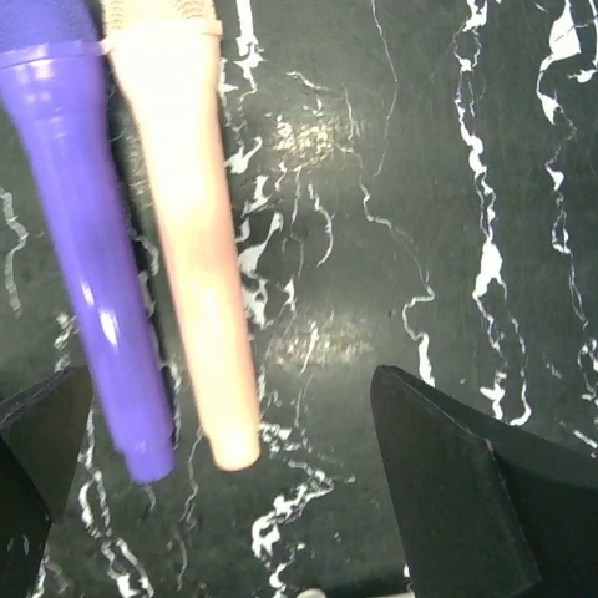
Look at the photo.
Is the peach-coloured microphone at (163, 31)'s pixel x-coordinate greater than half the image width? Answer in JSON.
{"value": "no"}
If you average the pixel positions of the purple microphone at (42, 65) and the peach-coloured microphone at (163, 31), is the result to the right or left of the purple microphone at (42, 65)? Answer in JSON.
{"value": "right"}
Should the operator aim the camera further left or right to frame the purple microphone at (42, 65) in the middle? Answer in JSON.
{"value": "left"}
